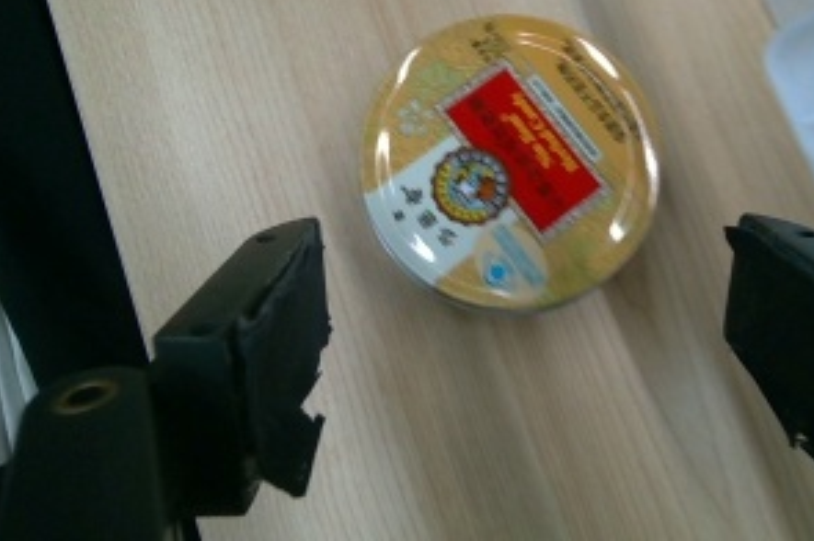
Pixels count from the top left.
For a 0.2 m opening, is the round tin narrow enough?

Yes

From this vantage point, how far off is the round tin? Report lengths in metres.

0.136 m

